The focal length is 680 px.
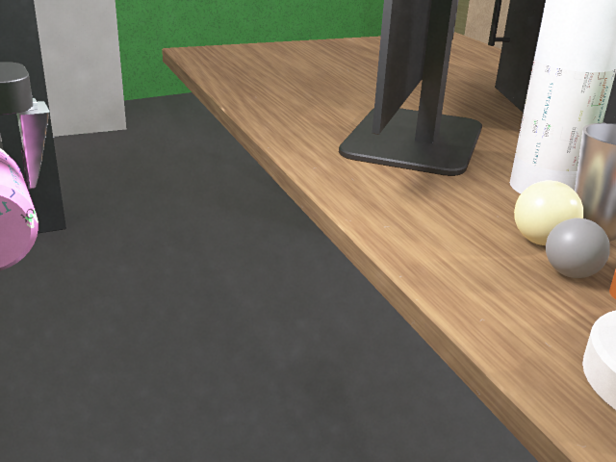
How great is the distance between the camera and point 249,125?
99.0 cm

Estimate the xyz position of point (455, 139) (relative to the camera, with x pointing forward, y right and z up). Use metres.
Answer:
(0.947, 0.206, 0.128)

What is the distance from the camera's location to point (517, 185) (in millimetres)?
819

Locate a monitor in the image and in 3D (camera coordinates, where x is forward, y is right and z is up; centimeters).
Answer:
(399, 71), at (74.6, 10.1, 17.5)

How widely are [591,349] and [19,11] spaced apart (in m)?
1.88

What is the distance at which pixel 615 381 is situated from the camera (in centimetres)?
47.8

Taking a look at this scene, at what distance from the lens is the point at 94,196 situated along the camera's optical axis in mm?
2492

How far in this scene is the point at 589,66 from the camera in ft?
2.37

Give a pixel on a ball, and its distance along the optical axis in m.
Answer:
(546, 209), 0.664 m

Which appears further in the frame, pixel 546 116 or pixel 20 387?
pixel 20 387

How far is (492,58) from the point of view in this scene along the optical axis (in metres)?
1.42

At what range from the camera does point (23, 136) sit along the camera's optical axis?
0.52 m

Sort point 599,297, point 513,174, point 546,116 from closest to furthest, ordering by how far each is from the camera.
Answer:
point 599,297
point 546,116
point 513,174

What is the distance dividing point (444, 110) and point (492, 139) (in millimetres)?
136

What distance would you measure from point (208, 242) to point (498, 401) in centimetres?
178.5

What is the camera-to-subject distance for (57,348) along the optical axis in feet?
5.62

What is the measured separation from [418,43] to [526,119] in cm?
15.8

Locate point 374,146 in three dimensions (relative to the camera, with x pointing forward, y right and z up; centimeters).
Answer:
(90.7, 8.9, 11.3)
